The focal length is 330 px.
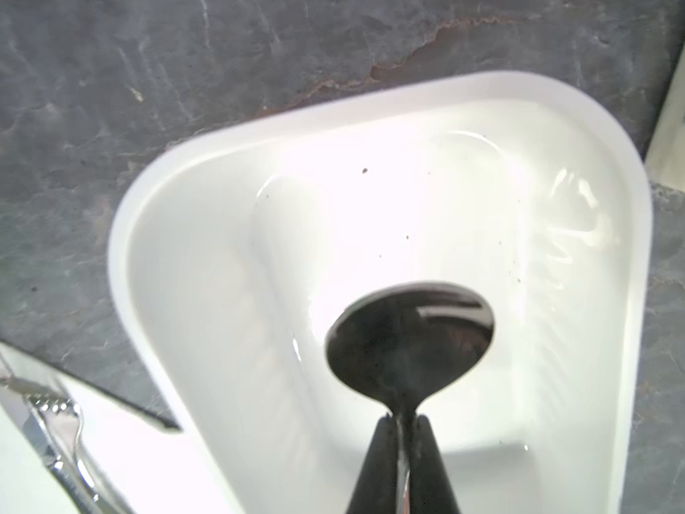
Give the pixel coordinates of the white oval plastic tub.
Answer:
(162, 278)

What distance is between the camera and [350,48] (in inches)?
5.30

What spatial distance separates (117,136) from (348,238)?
11.0 centimetres

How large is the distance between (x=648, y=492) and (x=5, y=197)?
1.415 ft

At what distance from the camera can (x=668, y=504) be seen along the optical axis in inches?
8.70

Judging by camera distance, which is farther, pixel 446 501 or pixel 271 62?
pixel 271 62

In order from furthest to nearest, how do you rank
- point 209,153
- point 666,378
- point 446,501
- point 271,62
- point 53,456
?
point 53,456 → point 666,378 → point 271,62 → point 209,153 → point 446,501

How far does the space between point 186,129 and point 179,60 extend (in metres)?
0.025

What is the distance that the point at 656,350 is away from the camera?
17.0 centimetres

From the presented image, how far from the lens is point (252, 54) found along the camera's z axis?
0.142m

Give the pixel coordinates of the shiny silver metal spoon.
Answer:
(409, 340)

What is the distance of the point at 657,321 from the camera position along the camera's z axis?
163 millimetres

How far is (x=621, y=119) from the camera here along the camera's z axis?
12.5 centimetres

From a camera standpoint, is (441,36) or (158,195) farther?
(441,36)

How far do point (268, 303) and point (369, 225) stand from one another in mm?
69

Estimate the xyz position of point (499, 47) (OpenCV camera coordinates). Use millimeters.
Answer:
(64, -80, 123)

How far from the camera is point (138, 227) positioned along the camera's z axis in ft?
0.348

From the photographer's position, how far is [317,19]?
133 millimetres

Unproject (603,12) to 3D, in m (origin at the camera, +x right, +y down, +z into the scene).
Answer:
(0.102, -0.090, 0.112)
